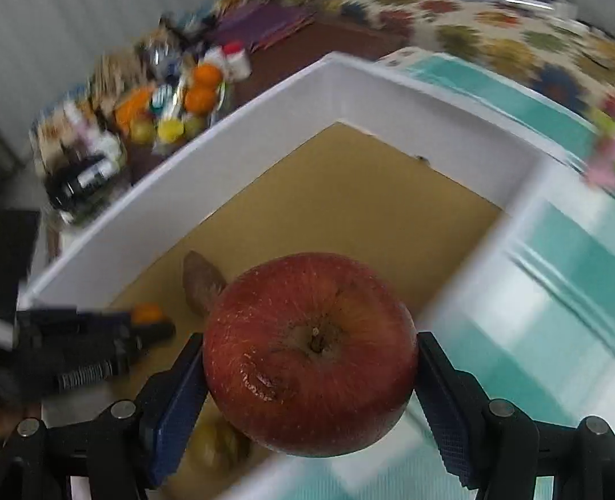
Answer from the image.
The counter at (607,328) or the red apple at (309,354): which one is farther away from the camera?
The counter
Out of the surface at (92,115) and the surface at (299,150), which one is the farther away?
The surface at (92,115)
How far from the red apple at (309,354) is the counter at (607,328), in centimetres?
About 32.5 centimetres
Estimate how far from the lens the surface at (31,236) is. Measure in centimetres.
About 13.1 centimetres
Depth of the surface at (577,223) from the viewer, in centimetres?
About 30.3 centimetres
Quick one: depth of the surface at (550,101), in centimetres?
About 40.8 centimetres
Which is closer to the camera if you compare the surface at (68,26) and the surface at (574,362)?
The surface at (574,362)
